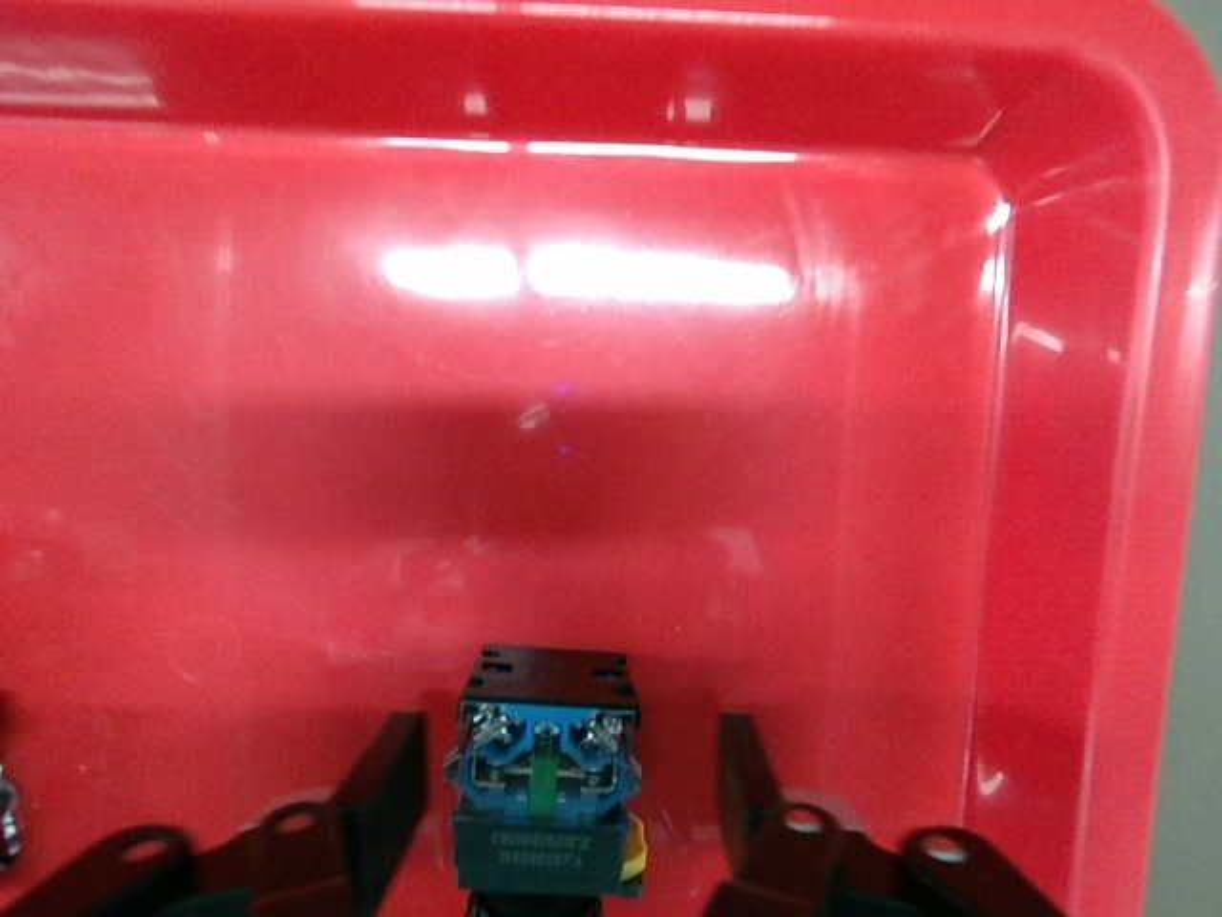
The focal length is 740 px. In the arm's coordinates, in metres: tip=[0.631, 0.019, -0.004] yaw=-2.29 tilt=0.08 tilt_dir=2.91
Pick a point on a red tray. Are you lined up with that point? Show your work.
Red tray: pixel (749, 344)
Going straight down, the gripper lands at: (570, 746)
Gap right in the image ~ 0.041 m
Gap up in the image ~ 0.087 m
Image right, in the arm's axes = (cos(yaw), sin(yaw)) = (cos(-2.29), sin(-2.29)) = (-0.659, -0.752)
Image up, in the arm's axes = (-sin(yaw), cos(yaw)) = (0.752, -0.659)
Move = gap right * image right + gap up * image up = 0.041 * (-0.659, -0.752) + 0.087 * (0.752, -0.659) = (0.038, -0.088) m
Goal = tip + move = (0.631, 0.019) + (0.038, -0.088) = (0.669, -0.069) m
Distance to move = sqrt(0.038**2 + (-0.088)**2) = 0.096 m
Lined up (within 0.02 m)? 0.096 >= 0.02, so no
